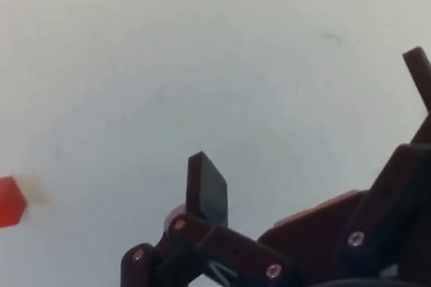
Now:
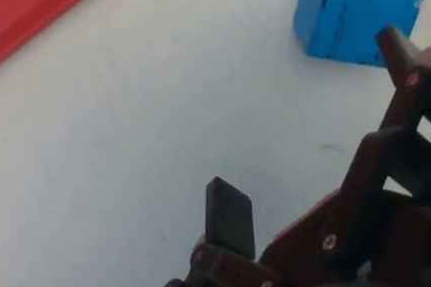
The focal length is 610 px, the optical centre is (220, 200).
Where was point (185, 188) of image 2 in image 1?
[196, 51]
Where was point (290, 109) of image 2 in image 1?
out of view
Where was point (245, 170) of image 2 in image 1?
[254, 44]
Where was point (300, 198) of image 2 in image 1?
[296, 82]
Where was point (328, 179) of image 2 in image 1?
[325, 68]
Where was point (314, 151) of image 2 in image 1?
[320, 37]
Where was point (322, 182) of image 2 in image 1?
[319, 70]
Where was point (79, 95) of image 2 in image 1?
out of view
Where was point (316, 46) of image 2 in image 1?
out of view
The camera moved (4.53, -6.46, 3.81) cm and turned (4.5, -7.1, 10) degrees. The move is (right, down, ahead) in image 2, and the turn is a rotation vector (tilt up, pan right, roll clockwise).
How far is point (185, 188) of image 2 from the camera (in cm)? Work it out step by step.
Same point in image 1: (196, 51)
Lens distortion: small
Without the rotation = (196, 51) rotated by (-4.5, 7.1, -10) degrees = (250, 100)
Parallax in y = 100 - 188 = -88 px
Pixels from centre = 100 - 200 = -100 px
Depth = (focal length × move down - pixels from centre × move ahead) / parallax = (610 × (-6.46) - (-100) × 3.81) / (-88) = (-3940.6 - (-381)) / (-88) = -3559.6 / (-88) = 40.4 cm
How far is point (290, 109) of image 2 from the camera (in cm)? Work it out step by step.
Same point in image 1: out of view, so can't triangulate
Depth ≈ 37.6 cm
